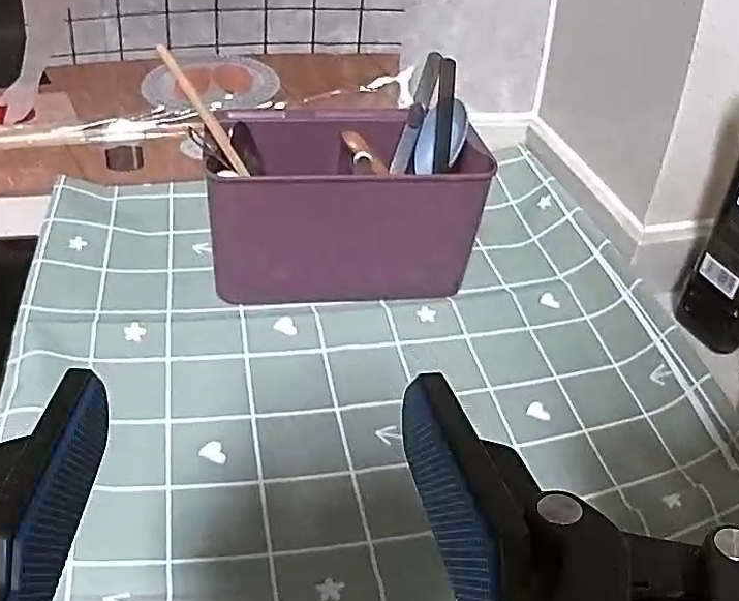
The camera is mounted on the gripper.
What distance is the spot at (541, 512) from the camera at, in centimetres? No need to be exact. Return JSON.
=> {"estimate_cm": 8}
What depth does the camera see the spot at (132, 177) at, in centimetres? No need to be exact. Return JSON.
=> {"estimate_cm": 52}
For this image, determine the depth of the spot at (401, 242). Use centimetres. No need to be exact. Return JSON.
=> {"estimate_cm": 42}
